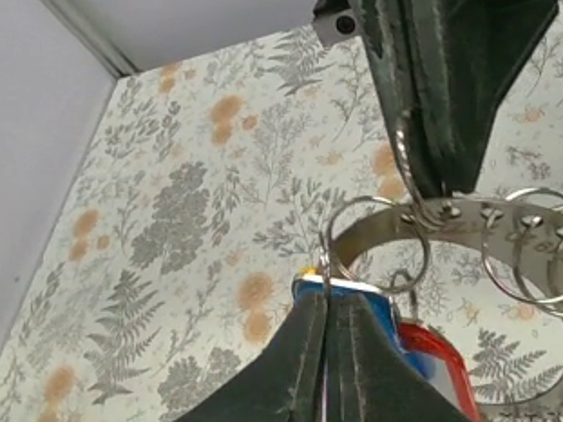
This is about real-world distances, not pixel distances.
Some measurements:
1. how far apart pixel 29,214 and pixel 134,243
191 mm.
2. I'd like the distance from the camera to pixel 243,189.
769 mm.
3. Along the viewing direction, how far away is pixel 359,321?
121 mm.
